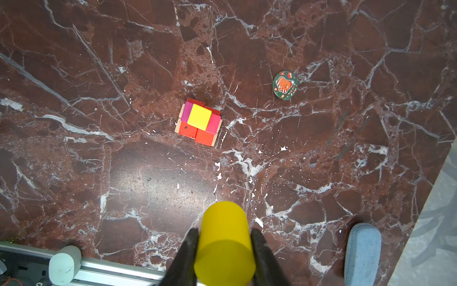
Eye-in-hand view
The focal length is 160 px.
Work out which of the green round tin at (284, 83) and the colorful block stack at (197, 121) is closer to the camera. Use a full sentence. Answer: Between the colorful block stack at (197, 121) and the green round tin at (284, 83), the nearer to the camera turns out to be the colorful block stack.
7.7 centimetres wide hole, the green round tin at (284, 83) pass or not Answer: Yes.
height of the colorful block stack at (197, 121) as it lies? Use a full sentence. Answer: In this pose, the height of the colorful block stack at (197, 121) is 6.5 centimetres.
